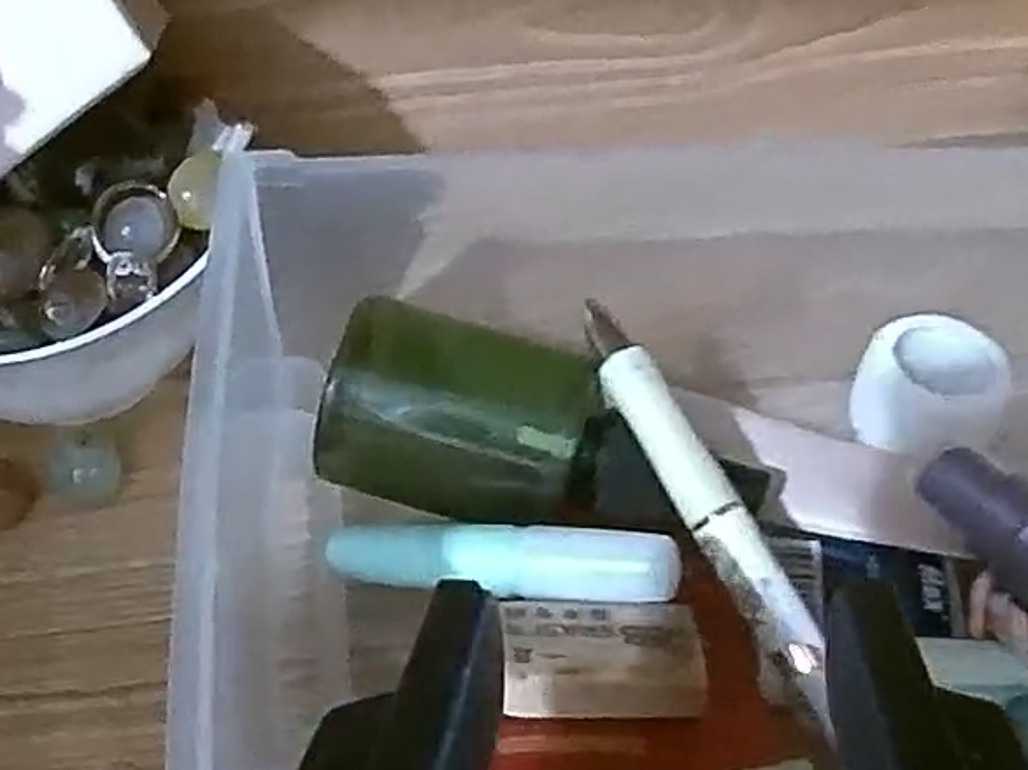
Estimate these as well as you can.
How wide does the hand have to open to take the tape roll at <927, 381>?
Close to 1.5 in.
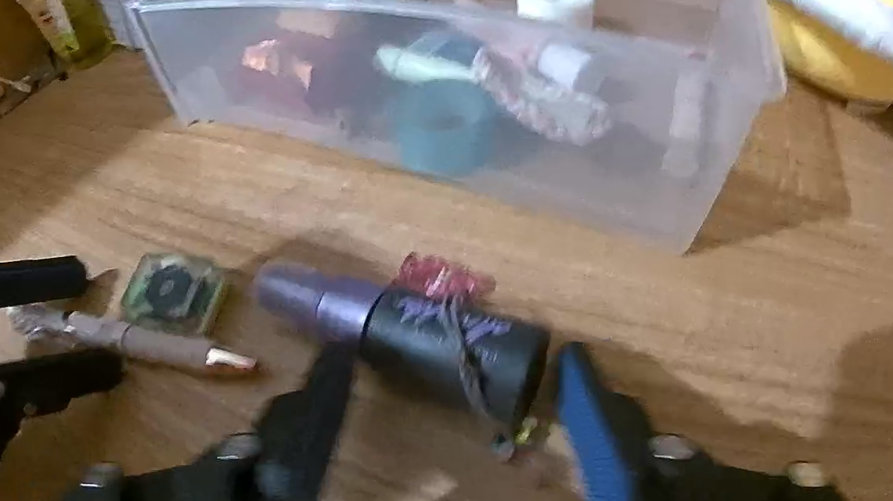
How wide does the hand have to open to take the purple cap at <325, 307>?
Close to 0.7 in.
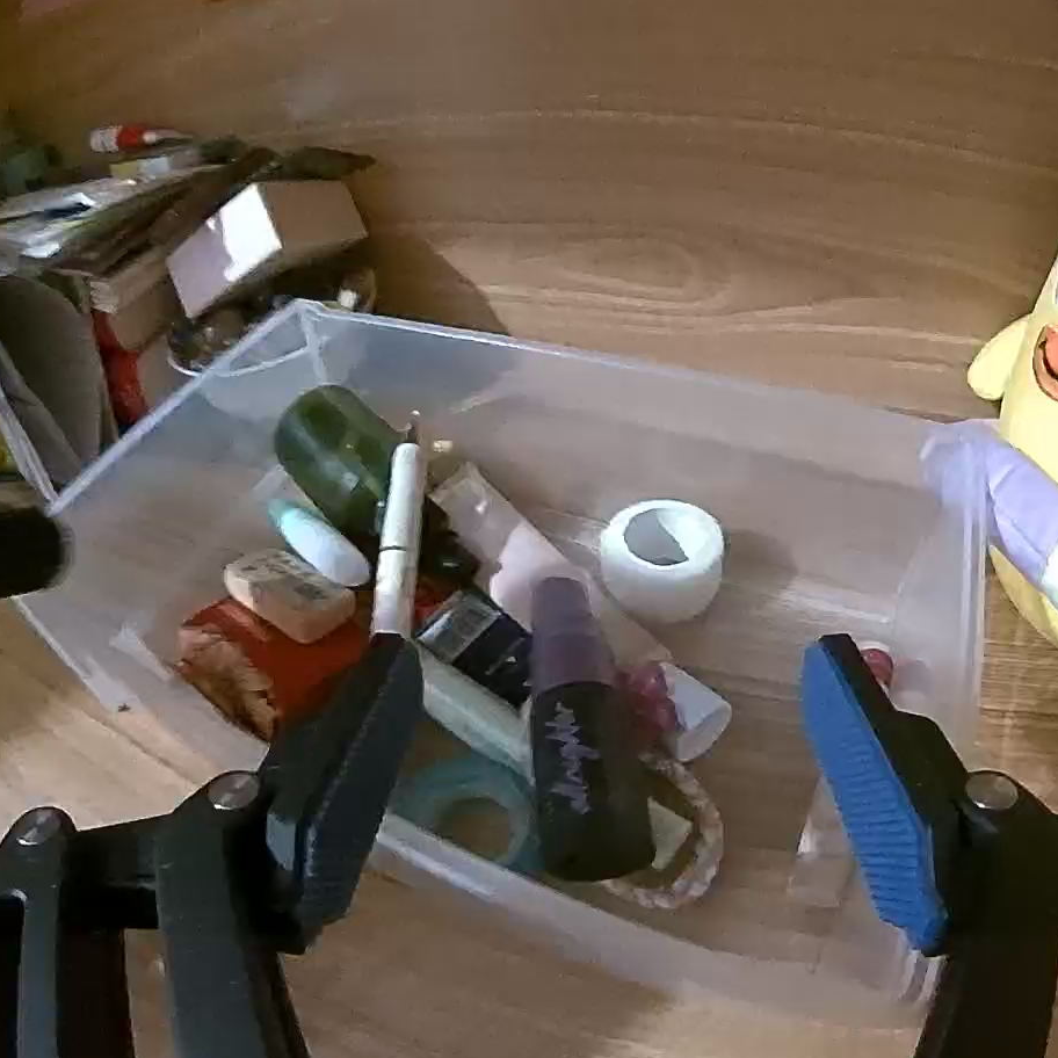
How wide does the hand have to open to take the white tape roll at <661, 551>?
Close to 1.5 in.
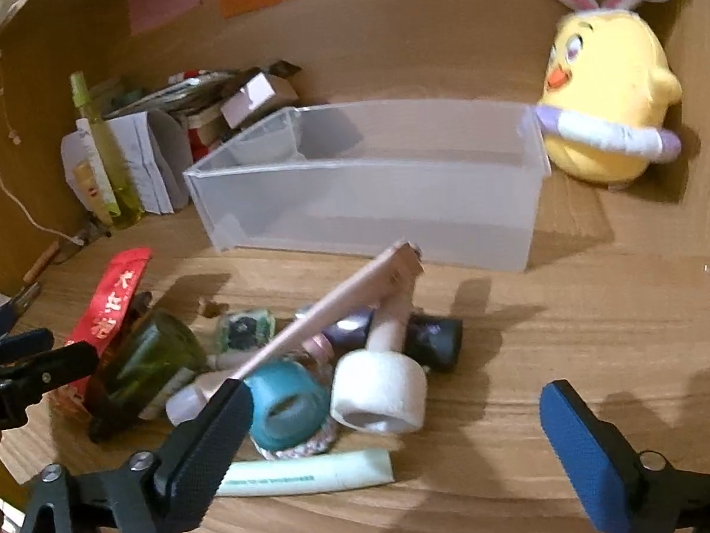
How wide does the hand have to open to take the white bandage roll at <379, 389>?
Close to 1.5 in.
